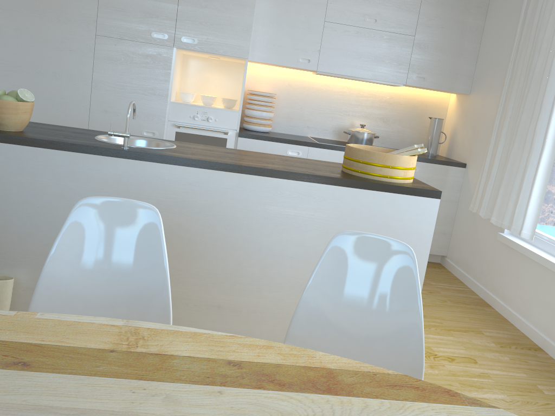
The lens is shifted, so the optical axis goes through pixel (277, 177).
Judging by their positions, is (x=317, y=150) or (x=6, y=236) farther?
(x=317, y=150)

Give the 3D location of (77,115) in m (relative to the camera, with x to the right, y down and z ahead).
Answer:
(-1.60, -0.50, 3.84)

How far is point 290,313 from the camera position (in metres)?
2.36

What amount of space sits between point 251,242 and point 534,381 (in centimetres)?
170

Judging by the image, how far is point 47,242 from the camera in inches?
86.4

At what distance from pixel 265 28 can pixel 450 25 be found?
5.28 ft

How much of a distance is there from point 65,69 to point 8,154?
6.17 feet

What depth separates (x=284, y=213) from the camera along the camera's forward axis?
2.27 m

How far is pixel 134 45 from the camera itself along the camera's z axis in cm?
378

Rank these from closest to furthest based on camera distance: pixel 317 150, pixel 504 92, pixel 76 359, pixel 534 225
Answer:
pixel 76 359 → pixel 534 225 → pixel 504 92 → pixel 317 150

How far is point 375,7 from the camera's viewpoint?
13.4ft

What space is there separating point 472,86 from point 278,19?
71.4 inches

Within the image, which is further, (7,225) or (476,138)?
(476,138)

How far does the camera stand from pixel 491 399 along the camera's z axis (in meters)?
2.32

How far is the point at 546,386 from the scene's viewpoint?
2516 millimetres

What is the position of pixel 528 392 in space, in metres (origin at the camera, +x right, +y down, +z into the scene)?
(1.27, 1.09, 2.43)

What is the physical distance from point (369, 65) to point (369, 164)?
80.3 inches

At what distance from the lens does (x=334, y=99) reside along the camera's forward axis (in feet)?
15.0

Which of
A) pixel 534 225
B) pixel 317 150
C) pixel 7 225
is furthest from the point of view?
pixel 317 150

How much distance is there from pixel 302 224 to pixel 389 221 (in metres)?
0.43

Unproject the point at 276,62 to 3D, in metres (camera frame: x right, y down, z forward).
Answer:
(-0.01, -0.99, 4.09)

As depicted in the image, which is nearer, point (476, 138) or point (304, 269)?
point (304, 269)

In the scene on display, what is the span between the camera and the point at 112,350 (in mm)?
979
